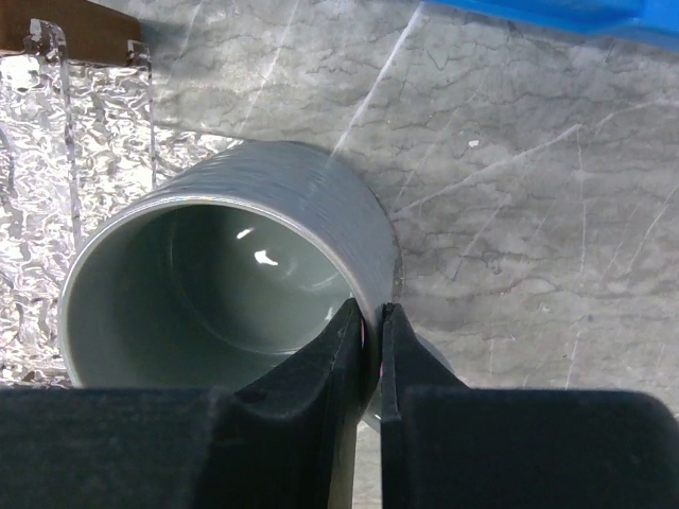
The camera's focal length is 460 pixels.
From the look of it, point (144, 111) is 8 inches from the camera.
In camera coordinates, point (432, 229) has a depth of 8 inches.
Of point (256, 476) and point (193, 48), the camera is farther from point (193, 48).
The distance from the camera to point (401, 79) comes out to 7 inches.
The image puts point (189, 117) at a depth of 8 inches.
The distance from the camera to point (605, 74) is 7 inches.
